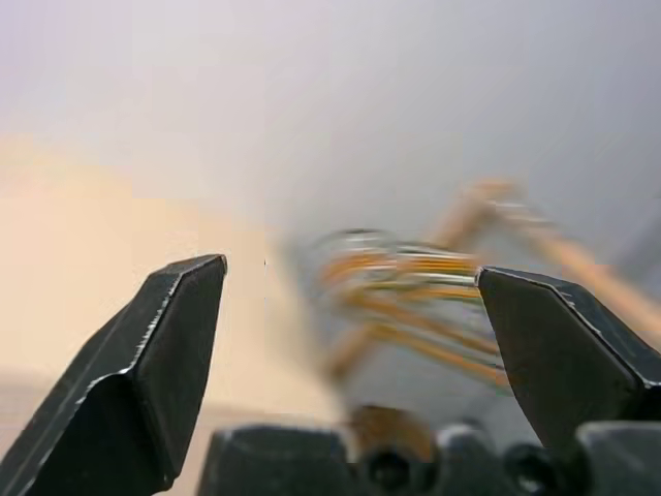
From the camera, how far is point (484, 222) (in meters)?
0.488

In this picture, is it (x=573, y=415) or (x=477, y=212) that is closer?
(x=573, y=415)

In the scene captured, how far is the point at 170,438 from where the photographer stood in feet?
0.225

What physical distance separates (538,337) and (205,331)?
0.068 m

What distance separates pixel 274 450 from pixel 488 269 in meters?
0.077

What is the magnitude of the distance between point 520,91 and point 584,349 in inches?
32.33

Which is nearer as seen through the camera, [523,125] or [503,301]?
[503,301]

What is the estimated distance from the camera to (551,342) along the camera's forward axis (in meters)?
0.077

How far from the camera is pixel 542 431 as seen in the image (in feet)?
0.258

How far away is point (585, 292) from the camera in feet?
0.254

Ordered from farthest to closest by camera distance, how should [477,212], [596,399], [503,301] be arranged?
[477,212] → [503,301] → [596,399]

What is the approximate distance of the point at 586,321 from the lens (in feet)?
0.227

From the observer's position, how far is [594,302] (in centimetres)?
7.5

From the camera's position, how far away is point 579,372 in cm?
7.0

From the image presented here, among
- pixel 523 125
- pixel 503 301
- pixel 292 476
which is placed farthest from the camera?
pixel 523 125

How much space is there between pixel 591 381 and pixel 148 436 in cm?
7.2

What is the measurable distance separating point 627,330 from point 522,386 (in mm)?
26

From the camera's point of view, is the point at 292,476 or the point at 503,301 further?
the point at 503,301

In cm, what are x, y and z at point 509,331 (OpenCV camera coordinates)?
(4.2, 2.0, 9.3)

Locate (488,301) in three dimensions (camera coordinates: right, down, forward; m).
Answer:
(0.041, 0.014, 0.103)

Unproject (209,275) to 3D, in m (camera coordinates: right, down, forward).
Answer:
(-0.026, 0.007, 0.092)

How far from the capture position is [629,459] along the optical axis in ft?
0.162
